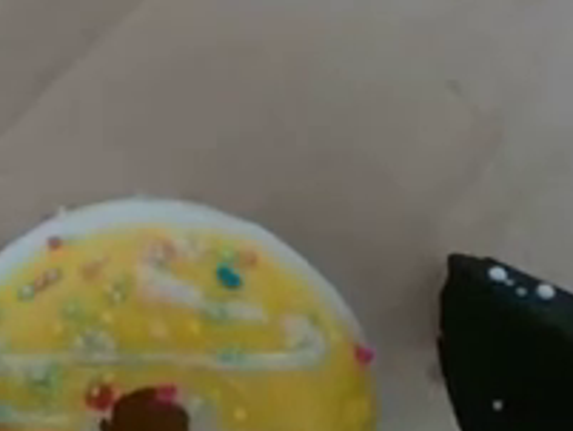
Find a yellow-iced donut. Give the pixel, then the depth in cm.
(146, 415), 9.8 centimeters

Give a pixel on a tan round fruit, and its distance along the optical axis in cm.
no tan round fruit visible

